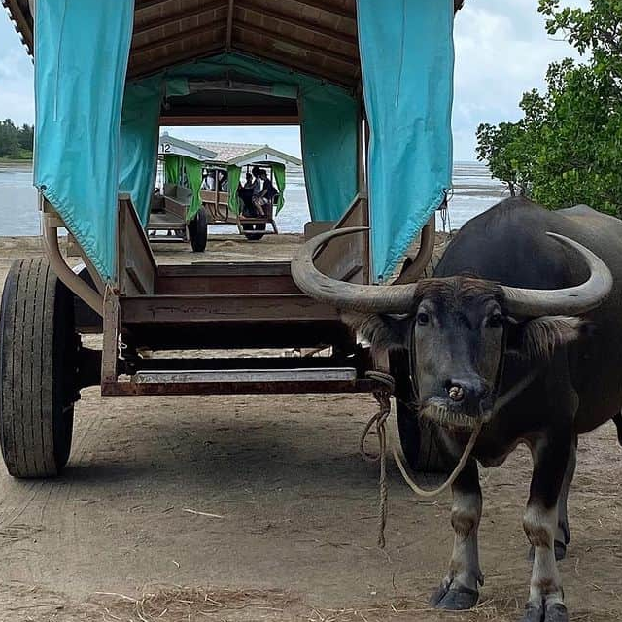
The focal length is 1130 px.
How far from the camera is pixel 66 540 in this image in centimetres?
480

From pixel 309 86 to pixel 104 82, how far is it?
3264mm

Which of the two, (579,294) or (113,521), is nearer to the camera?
(579,294)

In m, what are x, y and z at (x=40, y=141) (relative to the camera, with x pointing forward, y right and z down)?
(4.86, -1.18, -0.74)

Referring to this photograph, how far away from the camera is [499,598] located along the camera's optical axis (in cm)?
413

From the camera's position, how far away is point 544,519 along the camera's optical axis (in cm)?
396

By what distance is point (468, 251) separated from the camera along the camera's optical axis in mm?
4217

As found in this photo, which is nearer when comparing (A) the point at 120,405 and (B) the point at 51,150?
(B) the point at 51,150

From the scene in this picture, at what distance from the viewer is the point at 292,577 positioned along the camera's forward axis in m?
4.38

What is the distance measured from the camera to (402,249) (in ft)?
16.3

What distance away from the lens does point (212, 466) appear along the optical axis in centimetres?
614

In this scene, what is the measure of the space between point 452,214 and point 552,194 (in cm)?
2356

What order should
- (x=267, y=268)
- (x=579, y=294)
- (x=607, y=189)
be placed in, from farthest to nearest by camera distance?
(x=607, y=189) → (x=267, y=268) → (x=579, y=294)

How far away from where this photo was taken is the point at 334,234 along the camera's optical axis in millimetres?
4237

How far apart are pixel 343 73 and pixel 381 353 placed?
4.06 m

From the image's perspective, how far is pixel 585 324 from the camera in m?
3.91

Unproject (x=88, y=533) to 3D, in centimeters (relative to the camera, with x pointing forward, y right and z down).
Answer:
(492, -96, 96)

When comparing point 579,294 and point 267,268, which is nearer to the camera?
point 579,294

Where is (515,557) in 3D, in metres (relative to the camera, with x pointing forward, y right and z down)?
(4.63, 0.83, 1.00)

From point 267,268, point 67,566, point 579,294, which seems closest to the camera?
point 579,294

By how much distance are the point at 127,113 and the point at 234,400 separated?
2.17 m

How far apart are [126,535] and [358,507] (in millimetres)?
1108

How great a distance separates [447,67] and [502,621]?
2.49 meters
